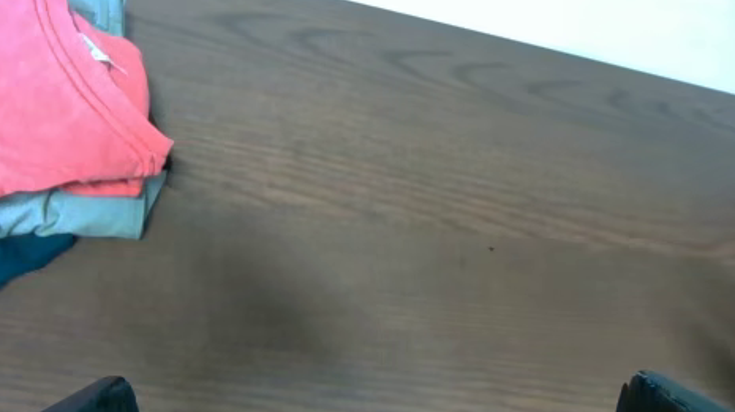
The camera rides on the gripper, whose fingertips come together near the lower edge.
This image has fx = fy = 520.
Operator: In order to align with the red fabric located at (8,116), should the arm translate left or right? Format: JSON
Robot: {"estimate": "left"}
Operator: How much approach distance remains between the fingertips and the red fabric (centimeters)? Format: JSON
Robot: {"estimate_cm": 24.5}
